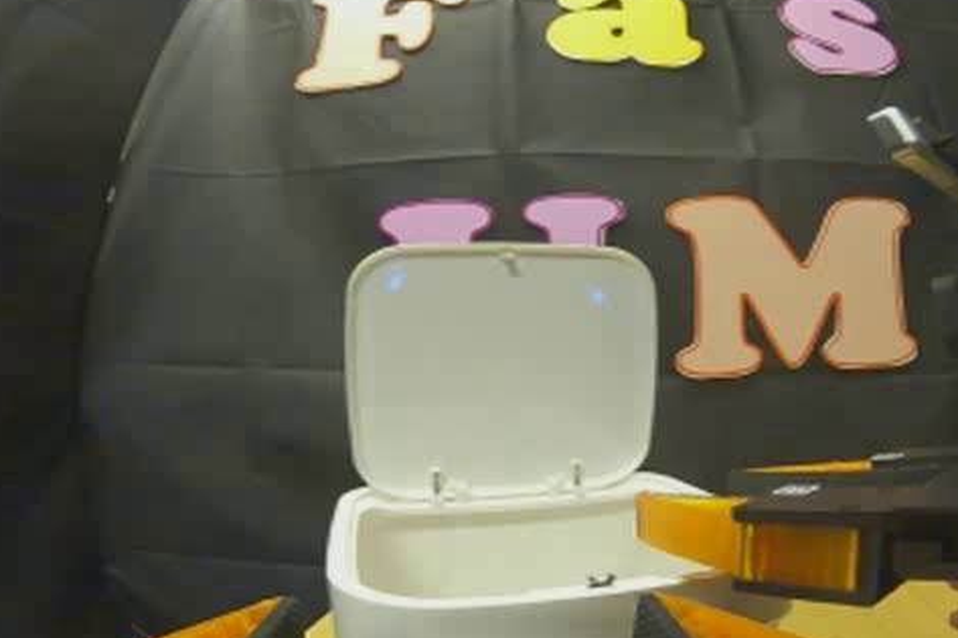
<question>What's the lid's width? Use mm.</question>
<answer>197 millimeters</answer>
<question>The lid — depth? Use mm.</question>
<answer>390 millimeters</answer>
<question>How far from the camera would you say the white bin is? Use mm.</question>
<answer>389 millimeters</answer>
